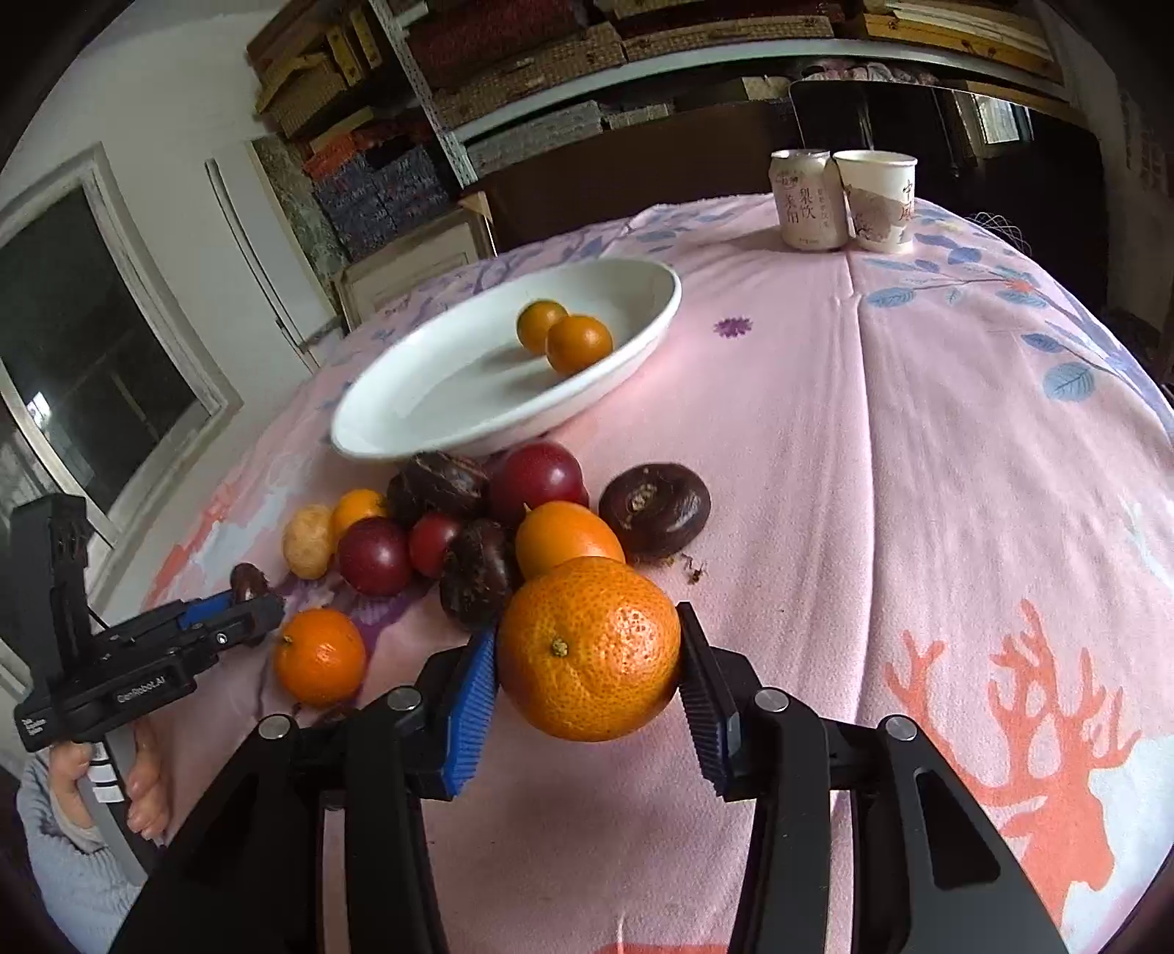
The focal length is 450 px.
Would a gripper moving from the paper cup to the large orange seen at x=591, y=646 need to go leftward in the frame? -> Yes
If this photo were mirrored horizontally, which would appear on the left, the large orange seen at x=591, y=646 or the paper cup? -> The paper cup
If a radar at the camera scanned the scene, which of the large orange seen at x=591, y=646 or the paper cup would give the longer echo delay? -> The paper cup
